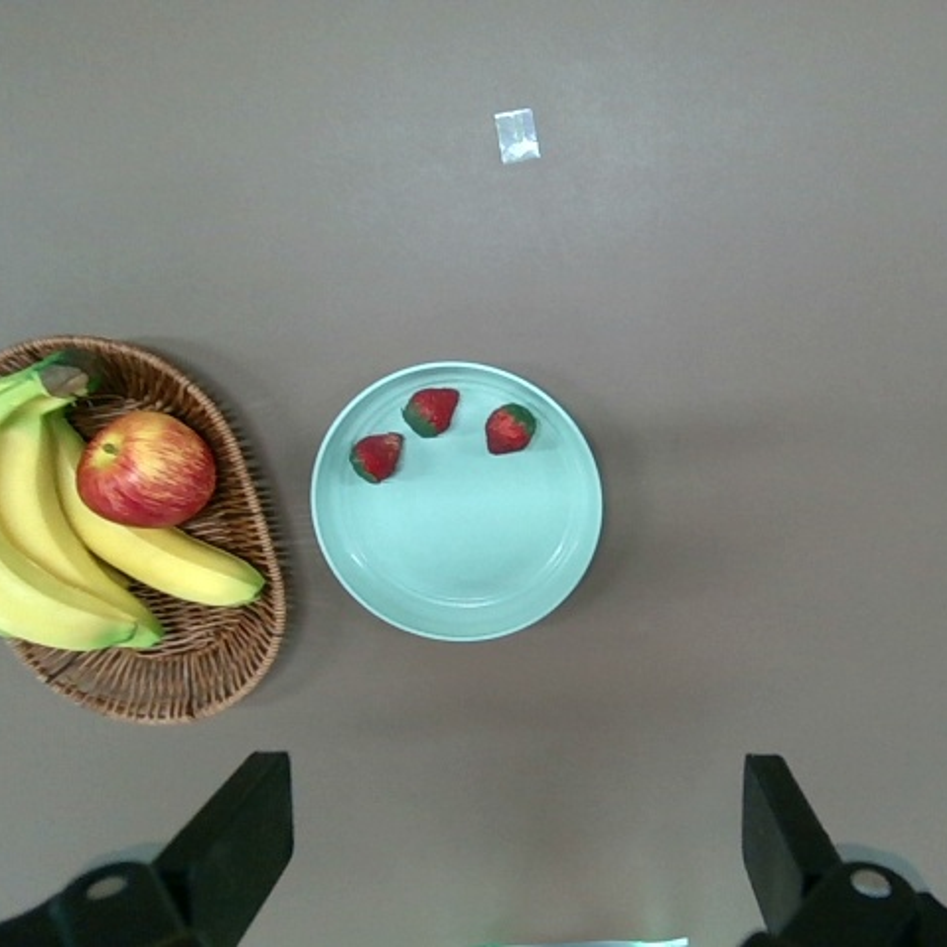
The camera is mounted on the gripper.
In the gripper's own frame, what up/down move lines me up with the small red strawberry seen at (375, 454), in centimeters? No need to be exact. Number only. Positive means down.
-5
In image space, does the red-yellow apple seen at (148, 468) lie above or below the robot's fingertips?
above
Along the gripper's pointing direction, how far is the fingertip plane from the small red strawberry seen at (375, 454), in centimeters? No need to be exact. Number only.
35
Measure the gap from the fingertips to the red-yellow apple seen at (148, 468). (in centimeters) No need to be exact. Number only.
39
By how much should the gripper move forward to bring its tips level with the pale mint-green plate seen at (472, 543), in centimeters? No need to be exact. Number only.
38
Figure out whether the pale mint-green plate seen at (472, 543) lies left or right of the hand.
left
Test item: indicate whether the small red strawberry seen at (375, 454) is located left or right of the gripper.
left
